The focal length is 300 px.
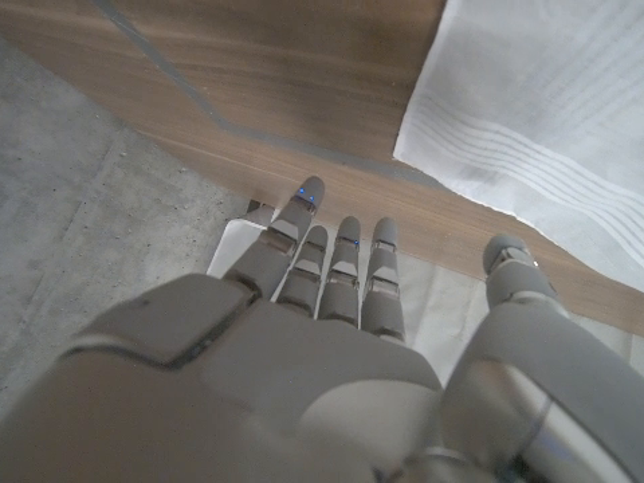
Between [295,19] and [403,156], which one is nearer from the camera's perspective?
[295,19]

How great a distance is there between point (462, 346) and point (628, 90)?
36.3cm

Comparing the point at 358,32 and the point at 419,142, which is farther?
the point at 419,142

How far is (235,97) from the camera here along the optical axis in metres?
0.217

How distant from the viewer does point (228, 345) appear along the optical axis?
0.209 feet

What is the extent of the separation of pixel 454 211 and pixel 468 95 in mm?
123

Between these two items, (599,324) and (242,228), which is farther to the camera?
(242,228)

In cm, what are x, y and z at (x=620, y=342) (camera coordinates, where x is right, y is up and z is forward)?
(37.1, -11.6, 31.9)

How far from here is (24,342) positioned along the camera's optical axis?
1.302ft

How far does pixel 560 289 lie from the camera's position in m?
0.282

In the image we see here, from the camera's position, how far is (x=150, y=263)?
507mm

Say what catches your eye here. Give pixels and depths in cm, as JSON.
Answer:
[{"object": "handkerchief", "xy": [599, 134], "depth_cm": 10.1}]

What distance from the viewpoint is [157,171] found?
470 millimetres

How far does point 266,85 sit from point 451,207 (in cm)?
15.0

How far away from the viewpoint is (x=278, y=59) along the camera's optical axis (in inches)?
6.17

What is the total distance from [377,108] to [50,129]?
0.371 metres

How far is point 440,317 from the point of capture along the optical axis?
1.325 ft

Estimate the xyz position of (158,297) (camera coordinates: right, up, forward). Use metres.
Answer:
(-0.035, -0.012, 0.071)
